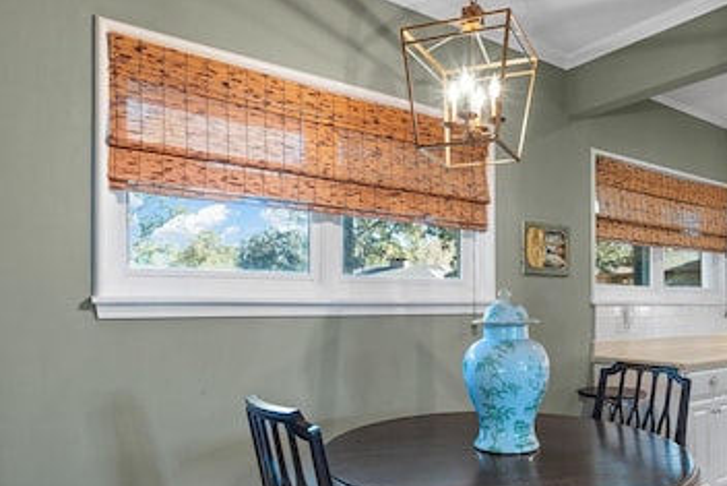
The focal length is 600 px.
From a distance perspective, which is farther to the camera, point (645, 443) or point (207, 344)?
point (207, 344)

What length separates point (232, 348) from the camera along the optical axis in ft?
7.83

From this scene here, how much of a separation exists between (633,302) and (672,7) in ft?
5.96

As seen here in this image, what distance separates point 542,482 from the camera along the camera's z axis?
1.39m

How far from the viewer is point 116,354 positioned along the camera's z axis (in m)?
2.18

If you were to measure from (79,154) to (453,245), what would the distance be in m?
1.70

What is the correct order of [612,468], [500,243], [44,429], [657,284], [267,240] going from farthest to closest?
[657,284]
[500,243]
[267,240]
[44,429]
[612,468]

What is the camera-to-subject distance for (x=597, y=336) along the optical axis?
3520 mm

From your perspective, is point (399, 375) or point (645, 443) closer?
point (645, 443)

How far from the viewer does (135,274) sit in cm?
228

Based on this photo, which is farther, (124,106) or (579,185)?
(579,185)

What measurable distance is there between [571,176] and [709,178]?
163cm

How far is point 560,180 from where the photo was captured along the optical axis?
3443 mm

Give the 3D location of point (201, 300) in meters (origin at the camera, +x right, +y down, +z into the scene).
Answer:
(-0.59, 0.22, 2.31)

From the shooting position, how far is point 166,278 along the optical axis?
2333 mm

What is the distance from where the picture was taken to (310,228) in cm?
267

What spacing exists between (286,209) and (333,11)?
35.5 inches

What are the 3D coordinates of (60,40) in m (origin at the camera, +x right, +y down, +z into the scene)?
(-0.97, -0.65, 2.18)

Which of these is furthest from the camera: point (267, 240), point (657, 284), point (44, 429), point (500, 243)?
point (657, 284)

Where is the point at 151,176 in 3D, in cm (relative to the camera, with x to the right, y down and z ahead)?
(-72, -22, 224)

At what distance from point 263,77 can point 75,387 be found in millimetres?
1328

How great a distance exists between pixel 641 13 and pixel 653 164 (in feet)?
4.45

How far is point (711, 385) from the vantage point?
10.3ft
